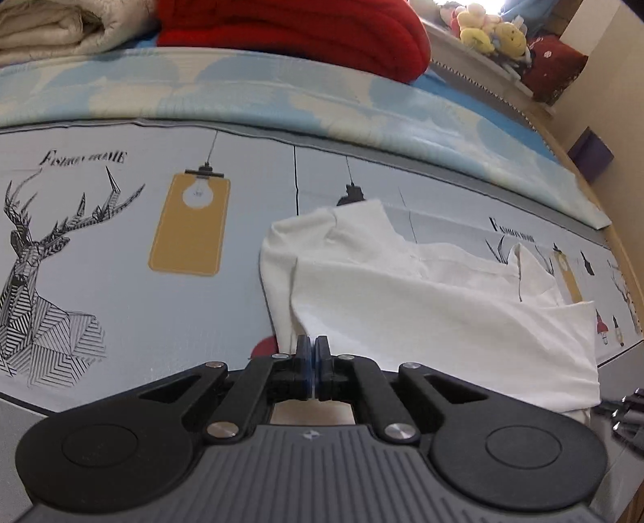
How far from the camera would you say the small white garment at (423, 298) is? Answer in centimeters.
I'd estimate 22.5 cm.
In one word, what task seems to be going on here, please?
Folding
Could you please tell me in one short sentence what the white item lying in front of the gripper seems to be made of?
It seems to be made of soft fabric.
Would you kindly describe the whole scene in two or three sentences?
A black gripper is at the bottom of the view, facing a white cloth item that looks like a garment on a pale surface printed with a deer and hanging light bulbs. Behind it are a blue and white patterned cloth, a folded red blanket and a folded cream one. Some plush toys and a dark red cushion sit in the upper right corner.
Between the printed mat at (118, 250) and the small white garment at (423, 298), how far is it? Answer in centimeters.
They're about 25.0 cm apart.
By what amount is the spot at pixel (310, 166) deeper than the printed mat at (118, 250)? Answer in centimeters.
The gap is 12.8 cm.
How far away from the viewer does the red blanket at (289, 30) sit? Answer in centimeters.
Around 45.3 cm.
